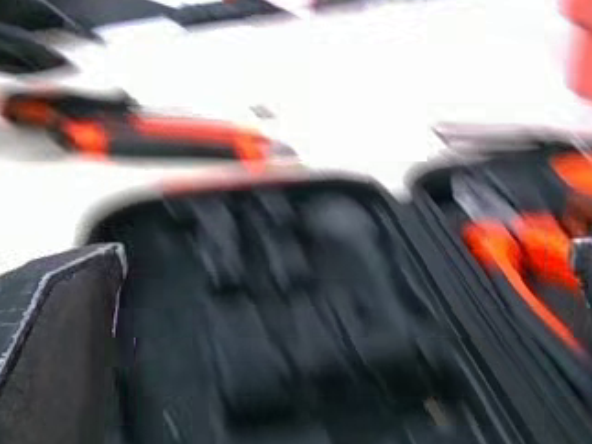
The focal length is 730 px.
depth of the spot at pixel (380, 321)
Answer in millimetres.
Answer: 271 mm
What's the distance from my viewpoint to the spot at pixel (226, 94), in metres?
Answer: 0.545 m
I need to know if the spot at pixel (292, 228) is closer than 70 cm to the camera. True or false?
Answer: true
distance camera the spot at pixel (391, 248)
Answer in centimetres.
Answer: 31.2 cm
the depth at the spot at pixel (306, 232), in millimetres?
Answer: 330 mm
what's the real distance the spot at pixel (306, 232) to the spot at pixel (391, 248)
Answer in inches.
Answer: 1.6 in
